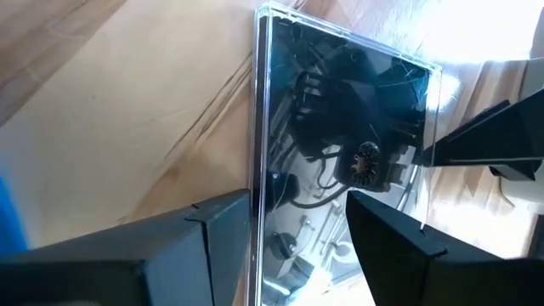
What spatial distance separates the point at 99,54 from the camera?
0.072 meters

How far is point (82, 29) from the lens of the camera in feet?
0.227

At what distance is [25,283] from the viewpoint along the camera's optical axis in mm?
35

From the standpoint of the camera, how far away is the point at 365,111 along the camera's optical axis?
0.144m

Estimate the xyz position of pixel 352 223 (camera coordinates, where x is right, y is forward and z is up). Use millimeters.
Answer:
(27, 98, -25)

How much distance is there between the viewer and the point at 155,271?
3.8 cm

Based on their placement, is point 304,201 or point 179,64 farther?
point 304,201

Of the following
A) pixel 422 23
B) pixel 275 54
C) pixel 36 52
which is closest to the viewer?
pixel 36 52

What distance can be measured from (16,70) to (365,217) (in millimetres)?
100

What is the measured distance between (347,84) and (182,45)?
82 mm

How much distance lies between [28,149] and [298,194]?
96 mm

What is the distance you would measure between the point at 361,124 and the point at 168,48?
0.100 meters

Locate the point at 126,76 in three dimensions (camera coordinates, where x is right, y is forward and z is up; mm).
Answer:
(-42, 77, 22)

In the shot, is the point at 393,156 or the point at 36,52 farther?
the point at 393,156

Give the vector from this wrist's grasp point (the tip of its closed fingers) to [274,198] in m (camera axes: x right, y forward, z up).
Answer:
(-0.011, 0.010, -0.001)

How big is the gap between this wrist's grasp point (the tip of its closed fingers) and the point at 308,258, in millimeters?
46

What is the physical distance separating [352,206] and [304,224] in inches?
1.60

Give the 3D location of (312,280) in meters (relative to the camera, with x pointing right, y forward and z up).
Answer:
(0.019, 0.144, -0.067)

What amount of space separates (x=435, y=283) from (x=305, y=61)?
0.313 feet

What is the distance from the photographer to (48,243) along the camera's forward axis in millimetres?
70

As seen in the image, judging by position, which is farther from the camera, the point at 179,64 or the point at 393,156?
the point at 393,156

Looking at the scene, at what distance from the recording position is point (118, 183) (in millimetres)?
79

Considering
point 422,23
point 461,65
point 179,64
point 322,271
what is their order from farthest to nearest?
1. point 461,65
2. point 422,23
3. point 322,271
4. point 179,64

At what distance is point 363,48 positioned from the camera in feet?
0.458

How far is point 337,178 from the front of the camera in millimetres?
142

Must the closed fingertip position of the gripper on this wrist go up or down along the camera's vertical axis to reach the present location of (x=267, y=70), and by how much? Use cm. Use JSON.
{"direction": "up", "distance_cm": 5.2}

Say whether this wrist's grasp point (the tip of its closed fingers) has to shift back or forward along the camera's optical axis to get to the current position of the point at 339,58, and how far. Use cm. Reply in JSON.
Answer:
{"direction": "forward", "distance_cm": 2.2}
